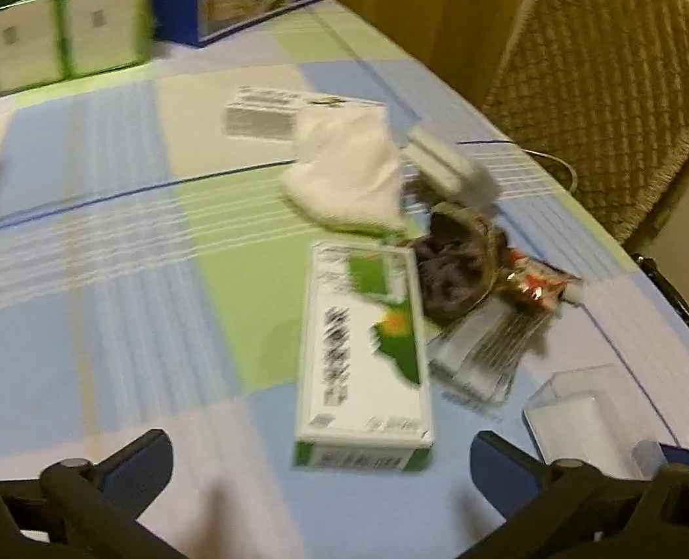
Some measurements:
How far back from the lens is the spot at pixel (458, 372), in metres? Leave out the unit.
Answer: 0.232
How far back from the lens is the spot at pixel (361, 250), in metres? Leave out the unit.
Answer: 0.260
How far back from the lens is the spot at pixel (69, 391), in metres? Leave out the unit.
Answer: 0.210
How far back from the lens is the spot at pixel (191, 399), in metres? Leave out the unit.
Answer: 0.220
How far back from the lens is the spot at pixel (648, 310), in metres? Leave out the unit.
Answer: 0.315
